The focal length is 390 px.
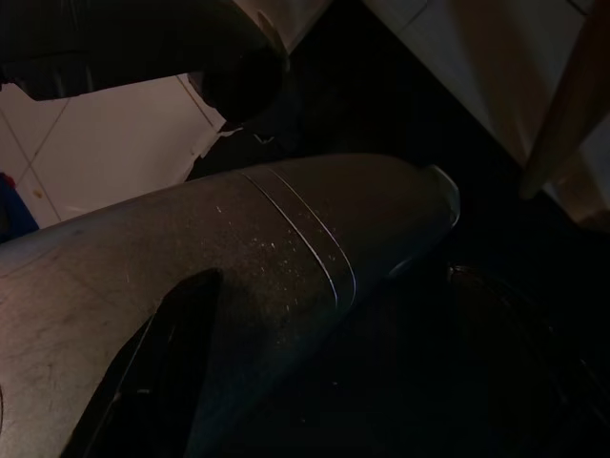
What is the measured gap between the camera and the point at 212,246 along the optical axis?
5.03 inches

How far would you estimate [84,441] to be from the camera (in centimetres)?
6.2

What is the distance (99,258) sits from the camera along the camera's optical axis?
11.3cm

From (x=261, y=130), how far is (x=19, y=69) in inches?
10.38

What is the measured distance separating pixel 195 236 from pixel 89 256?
3.2cm

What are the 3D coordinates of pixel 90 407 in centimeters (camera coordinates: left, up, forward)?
(3.6, -3.2, 6.5)

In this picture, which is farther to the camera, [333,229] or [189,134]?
[189,134]

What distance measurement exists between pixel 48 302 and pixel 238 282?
5.1cm

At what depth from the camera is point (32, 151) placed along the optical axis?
0.98 m

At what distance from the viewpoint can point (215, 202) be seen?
0.470 feet

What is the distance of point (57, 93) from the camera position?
0.24 meters

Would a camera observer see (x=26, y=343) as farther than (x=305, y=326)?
No

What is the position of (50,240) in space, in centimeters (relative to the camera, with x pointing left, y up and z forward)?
(7.8, -0.7, 11.8)

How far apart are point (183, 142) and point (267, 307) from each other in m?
0.78

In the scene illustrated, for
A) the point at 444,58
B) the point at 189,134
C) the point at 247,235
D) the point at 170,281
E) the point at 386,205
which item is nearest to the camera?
the point at 170,281

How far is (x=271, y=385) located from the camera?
0.12 metres

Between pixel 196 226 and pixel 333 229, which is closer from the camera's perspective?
pixel 196 226

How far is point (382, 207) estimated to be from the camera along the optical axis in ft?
0.61

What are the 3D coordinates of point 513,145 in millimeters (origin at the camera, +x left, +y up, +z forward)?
(-324, 113, 587)

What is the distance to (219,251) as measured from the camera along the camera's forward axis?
0.13 m

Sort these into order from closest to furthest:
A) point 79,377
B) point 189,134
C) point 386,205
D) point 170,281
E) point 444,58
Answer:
point 79,377
point 170,281
point 386,205
point 444,58
point 189,134

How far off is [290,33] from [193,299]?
77.3 cm

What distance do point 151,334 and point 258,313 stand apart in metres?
0.04
